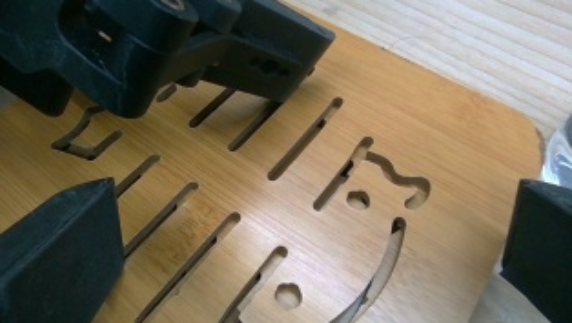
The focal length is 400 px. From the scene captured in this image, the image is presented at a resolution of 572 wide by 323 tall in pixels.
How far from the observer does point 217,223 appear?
0.104 m

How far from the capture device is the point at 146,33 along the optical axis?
68 mm

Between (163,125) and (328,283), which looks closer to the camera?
(328,283)

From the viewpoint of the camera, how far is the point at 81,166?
0.348ft

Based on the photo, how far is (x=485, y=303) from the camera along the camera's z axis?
10.3cm

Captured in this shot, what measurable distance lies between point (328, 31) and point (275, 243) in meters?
0.062

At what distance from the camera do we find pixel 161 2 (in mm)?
68

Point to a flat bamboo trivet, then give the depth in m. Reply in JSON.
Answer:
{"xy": [274, 210], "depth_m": 0.106}

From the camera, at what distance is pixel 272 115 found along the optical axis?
122 millimetres

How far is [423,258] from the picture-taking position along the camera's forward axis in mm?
100

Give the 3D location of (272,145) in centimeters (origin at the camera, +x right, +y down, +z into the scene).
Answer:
(-0.4, -0.5, 11.7)

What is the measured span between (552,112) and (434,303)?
87mm

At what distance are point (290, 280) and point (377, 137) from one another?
0.159 ft

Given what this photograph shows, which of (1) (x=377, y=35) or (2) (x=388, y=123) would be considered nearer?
(2) (x=388, y=123)

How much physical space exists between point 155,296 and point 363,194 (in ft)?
0.194

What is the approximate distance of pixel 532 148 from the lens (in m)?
0.113

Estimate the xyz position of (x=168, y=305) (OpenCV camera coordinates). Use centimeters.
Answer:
(-2.8, 3.4, 9.3)

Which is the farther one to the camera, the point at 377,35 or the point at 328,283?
the point at 377,35
